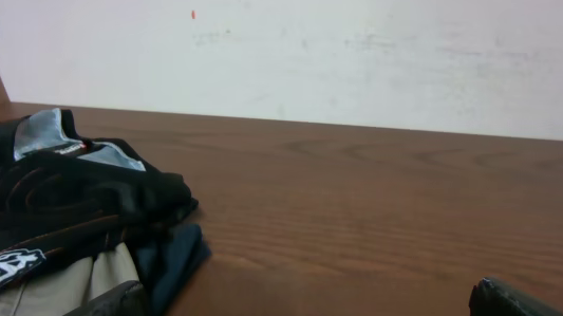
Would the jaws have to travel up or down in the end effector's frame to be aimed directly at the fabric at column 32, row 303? Move down.
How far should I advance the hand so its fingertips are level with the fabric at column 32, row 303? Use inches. 2.5in.
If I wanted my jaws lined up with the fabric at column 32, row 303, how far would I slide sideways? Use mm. I'd say 149mm left.
